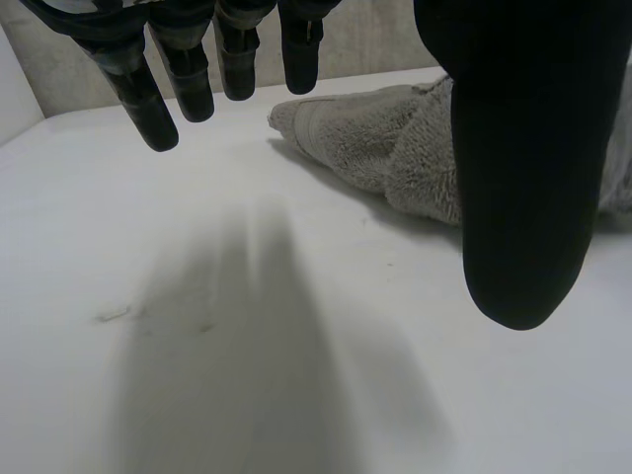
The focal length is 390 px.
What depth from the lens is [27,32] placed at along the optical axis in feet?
1.956

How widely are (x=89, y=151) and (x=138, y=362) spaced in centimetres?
37.5

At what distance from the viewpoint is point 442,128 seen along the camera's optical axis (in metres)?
0.219

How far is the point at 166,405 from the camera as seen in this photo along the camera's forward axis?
0.151 meters

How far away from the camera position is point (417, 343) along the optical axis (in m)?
0.167

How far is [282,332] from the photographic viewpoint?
0.588ft

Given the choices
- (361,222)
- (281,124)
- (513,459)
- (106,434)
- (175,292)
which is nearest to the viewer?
(513,459)

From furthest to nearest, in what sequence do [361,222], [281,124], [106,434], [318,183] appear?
1. [281,124]
2. [318,183]
3. [361,222]
4. [106,434]

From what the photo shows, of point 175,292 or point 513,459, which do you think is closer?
point 513,459

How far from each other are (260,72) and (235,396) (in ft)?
2.095

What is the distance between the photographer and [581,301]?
0.590 feet

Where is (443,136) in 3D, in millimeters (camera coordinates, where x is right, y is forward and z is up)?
(72, 218, 58)

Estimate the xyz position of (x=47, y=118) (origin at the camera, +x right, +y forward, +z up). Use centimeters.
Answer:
(-46.3, 66.1, 21.1)

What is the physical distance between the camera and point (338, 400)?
14.7 centimetres

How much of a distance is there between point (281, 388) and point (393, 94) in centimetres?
20.4

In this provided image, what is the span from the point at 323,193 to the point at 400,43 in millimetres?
526

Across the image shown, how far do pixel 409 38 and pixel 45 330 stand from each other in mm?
710

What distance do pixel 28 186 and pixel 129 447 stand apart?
13.68 inches

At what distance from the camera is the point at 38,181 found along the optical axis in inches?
15.27

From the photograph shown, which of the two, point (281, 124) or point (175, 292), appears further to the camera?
point (281, 124)

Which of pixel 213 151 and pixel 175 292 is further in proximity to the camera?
pixel 213 151

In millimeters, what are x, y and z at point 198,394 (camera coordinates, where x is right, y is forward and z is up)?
(-47, 154, -62)

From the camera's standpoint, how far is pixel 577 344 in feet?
0.522
